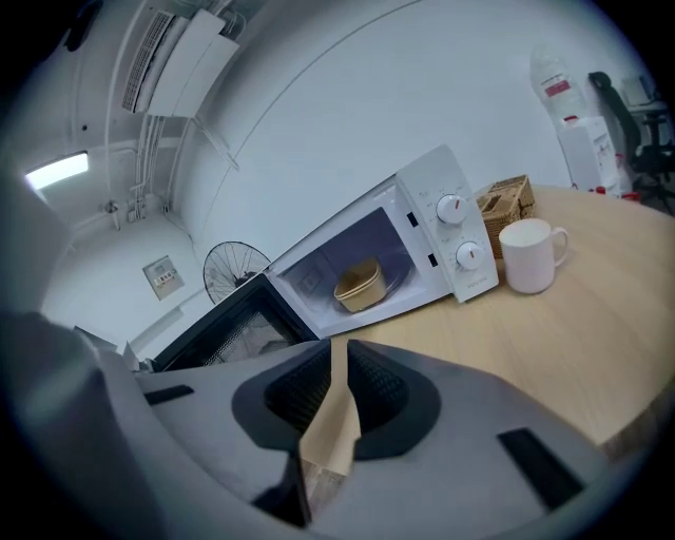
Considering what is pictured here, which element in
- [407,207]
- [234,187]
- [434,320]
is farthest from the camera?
[234,187]

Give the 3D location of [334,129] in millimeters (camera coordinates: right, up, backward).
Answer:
(-34, 880, -840)

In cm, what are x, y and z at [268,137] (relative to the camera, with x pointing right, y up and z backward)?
(-58.8, 105.7, -103.7)

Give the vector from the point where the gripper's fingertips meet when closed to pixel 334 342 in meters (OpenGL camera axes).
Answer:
(-0.007, -0.151, -0.299)

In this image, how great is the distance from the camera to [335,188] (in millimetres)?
1001

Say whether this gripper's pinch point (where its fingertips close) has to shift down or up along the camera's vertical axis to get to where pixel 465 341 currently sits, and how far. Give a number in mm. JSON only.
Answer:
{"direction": "down", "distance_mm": 62}

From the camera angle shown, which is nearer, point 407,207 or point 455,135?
point 407,207

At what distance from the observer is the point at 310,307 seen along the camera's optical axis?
44.5 cm

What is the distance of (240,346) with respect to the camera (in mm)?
269

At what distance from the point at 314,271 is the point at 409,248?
0.377 metres

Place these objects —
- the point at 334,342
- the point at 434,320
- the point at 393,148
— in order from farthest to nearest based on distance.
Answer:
the point at 393,148 → the point at 334,342 → the point at 434,320

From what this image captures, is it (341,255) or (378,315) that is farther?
(341,255)

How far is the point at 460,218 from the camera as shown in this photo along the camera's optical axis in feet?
0.591

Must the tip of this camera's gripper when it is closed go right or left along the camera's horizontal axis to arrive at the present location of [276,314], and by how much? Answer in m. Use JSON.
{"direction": "left", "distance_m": 0.142}

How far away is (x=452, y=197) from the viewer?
173mm

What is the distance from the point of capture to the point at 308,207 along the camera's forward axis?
1134 mm

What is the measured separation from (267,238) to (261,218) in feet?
0.647

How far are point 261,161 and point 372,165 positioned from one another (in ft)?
3.176

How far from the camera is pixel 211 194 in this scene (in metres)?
1.589

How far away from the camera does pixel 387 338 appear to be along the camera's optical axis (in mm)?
312

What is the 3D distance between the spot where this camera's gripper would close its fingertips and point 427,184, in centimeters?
22.1

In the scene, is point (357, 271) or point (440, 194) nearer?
point (440, 194)

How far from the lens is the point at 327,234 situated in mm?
291

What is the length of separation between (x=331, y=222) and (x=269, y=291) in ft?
0.725

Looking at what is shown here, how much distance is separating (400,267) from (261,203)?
1.374 m

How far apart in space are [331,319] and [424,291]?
9.43 inches

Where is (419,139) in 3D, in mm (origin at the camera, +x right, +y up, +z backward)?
(445, 714, -707)
